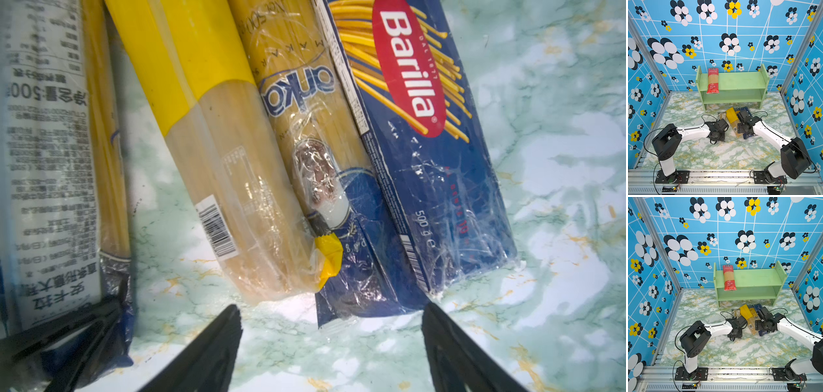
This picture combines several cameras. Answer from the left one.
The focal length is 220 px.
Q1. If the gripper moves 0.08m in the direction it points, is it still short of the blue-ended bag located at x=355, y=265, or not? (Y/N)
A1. N

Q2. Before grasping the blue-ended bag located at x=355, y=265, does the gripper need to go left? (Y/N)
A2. N

